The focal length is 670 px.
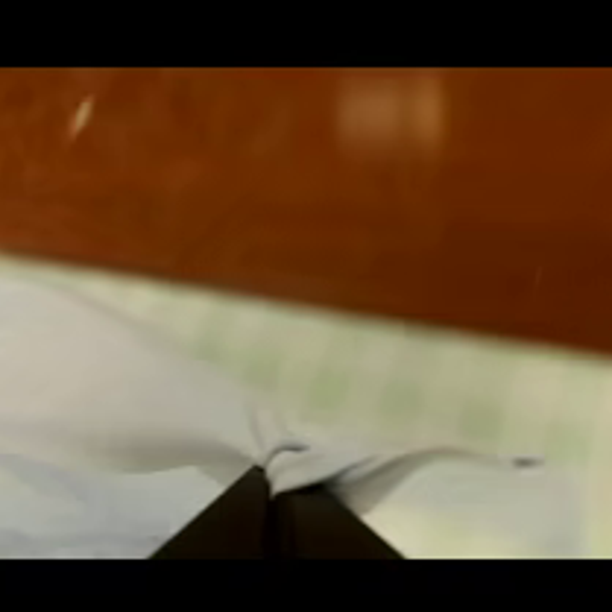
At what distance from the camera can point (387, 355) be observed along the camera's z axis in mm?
675

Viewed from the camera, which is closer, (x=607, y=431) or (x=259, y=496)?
(x=259, y=496)

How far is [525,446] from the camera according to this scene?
602 millimetres

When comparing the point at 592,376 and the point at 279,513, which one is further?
the point at 592,376

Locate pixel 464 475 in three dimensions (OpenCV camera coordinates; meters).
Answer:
(0.142, 0.153, 0.605)

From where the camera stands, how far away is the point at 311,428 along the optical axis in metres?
0.665

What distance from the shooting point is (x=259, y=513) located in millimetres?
152

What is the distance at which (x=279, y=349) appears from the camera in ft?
2.343

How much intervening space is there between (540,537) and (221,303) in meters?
0.409

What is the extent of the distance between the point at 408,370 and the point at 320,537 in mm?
532

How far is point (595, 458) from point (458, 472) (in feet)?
0.374

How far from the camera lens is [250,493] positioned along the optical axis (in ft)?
0.539

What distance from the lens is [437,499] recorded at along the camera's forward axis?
1.972 feet

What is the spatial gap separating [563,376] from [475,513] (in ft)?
0.484

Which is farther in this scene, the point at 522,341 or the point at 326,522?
the point at 522,341

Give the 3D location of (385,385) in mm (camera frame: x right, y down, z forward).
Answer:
(78, 78, 663)

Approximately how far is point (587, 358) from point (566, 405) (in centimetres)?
5.2

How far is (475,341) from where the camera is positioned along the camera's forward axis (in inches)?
26.32

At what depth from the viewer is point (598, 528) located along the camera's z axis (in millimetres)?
560

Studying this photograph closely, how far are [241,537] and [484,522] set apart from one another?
498 millimetres

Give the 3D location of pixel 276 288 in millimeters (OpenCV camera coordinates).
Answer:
(-33, -20, 758)
